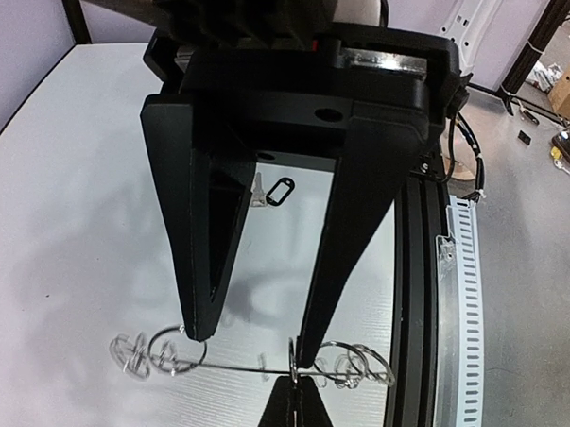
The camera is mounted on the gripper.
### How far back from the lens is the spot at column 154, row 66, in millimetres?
96

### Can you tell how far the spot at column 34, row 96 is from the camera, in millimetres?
492

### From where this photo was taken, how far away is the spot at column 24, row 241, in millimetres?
346

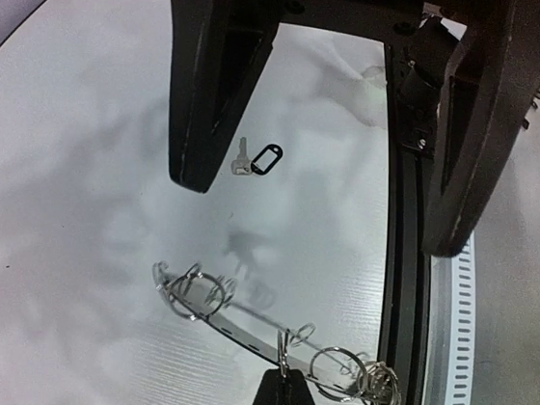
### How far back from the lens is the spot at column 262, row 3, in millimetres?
90

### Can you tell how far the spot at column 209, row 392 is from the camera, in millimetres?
265

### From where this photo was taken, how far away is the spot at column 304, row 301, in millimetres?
316

